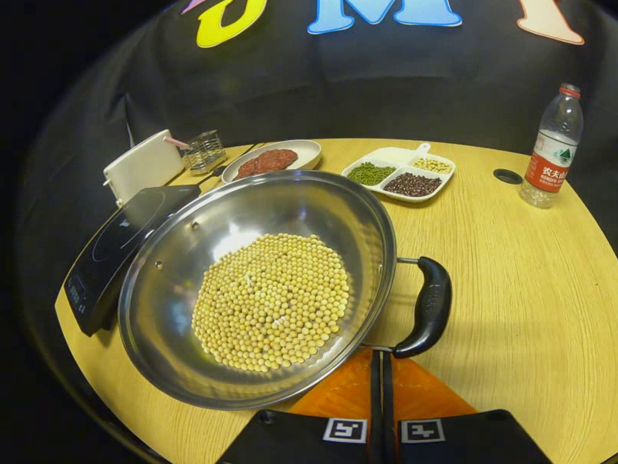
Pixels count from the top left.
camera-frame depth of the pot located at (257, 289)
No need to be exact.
24 cm
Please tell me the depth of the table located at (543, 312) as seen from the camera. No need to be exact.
14 cm
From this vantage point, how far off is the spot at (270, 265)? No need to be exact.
26 cm
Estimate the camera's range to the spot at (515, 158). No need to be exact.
37 cm
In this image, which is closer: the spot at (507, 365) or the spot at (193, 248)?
the spot at (507, 365)
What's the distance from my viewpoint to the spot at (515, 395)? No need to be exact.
9 cm
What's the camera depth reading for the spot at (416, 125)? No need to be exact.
49 cm
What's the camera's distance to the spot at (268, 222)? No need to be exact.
30 cm
